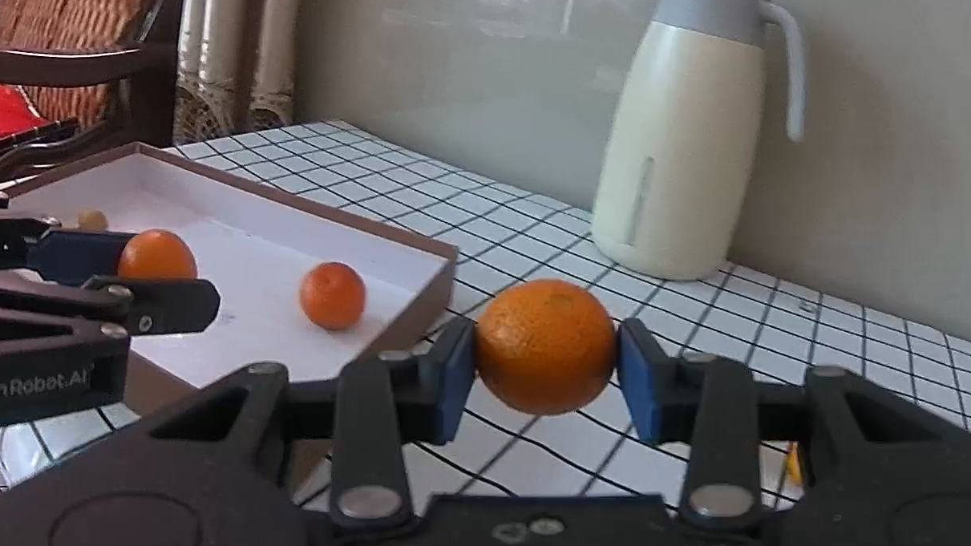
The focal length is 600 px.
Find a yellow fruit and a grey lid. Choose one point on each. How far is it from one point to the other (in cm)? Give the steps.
Yellow fruit: at (546, 337), depth: about 13.1 cm
Grey lid: at (702, 1), depth: about 47.4 cm
Difference across the image: about 23.2 cm
Depth difference = 47.4 - 13.1 = 34.3 cm
Distance = sqrt(difference across the image^2 + depth difference^2) = sqrt(23.2^2 + 34.3^2) = 41.4 cm
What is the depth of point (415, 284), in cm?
41.7
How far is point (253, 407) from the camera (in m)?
0.07
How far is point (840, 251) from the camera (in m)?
0.56
